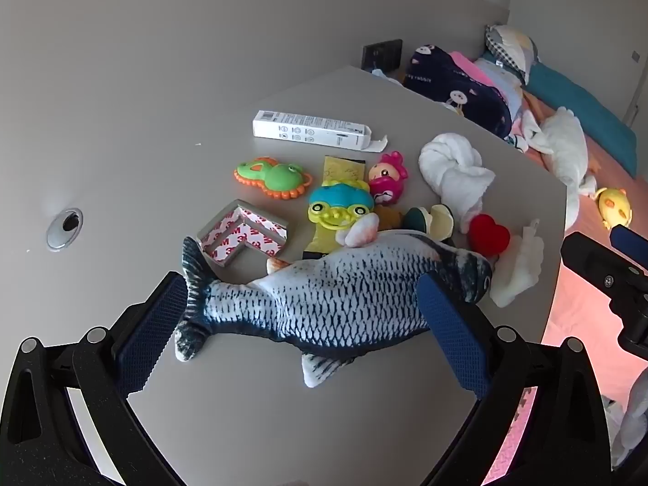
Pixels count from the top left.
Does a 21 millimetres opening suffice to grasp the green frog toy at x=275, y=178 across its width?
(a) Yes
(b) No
b
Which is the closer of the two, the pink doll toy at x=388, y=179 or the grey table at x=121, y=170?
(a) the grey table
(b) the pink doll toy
b
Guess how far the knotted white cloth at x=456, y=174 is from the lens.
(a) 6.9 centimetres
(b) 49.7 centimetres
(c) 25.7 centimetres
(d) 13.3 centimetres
c
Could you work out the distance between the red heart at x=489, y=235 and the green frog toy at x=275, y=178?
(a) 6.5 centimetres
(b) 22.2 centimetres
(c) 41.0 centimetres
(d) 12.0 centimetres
b
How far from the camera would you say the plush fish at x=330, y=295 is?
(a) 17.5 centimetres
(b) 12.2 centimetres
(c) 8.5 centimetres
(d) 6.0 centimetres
a
